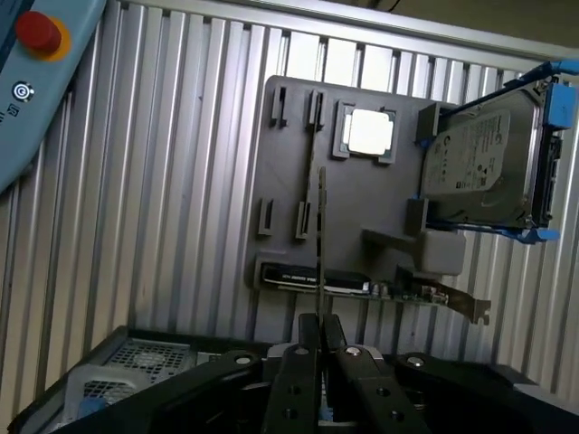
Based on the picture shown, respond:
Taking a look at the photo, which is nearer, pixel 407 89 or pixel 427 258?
pixel 427 258

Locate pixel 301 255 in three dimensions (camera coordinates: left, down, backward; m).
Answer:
(-0.013, 0.035, -0.363)

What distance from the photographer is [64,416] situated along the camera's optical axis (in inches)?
8.58

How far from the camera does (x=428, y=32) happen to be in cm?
37.8

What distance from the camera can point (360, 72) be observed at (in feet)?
1.230

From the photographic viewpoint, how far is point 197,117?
0.359 meters

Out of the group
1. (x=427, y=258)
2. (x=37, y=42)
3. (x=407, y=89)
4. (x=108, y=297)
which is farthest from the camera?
(x=407, y=89)

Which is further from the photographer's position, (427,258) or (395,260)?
(395,260)

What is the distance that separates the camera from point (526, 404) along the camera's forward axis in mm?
80

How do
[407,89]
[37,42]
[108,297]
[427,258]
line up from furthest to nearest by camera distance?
1. [407,89]
2. [108,297]
3. [37,42]
4. [427,258]

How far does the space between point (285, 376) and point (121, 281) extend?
309 millimetres

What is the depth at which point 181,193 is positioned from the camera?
0.357m

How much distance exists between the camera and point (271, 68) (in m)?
0.363

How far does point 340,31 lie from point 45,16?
0.265 m

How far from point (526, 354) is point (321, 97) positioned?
1.218 feet

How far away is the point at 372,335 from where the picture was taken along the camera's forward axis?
385 mm

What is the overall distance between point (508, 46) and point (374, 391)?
1.453ft

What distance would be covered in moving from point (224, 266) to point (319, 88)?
205 mm

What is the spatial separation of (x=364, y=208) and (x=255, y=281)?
0.442ft

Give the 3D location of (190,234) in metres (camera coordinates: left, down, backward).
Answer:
(0.099, 0.014, -0.360)

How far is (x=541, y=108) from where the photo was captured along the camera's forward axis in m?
0.228

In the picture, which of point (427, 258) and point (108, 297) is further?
point (108, 297)

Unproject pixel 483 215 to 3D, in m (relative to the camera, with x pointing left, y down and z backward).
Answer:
(-0.148, -0.004, -0.269)
